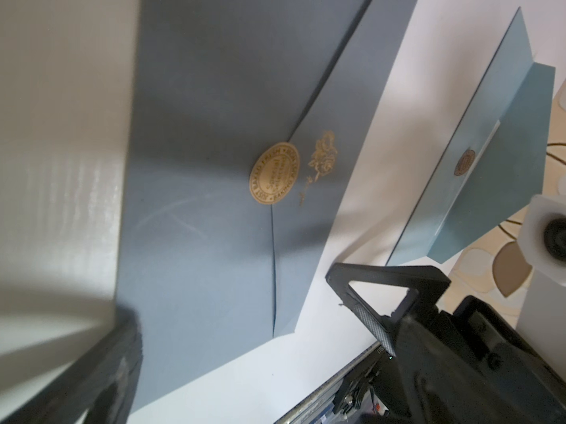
If paint floods the photo upward from the bottom, does the round gold seal seen at 277,165 stay clear of it longer than the envelope seen at 272,31?
A: yes B: no
-> B
If the envelope seen at 272,31 and the small gold emblem seen at 325,153 were slid sideways until both sat on one line of sight from the camera, which would be hidden behind the other, the envelope seen at 272,31 or the small gold emblem seen at 325,153?
A: the envelope B: the small gold emblem
-> B
In a coordinate system for this image where y increases upward, would the envelope seen at 272,31 get a higher y value than the small gold emblem seen at 325,153?
A: yes B: no
-> A
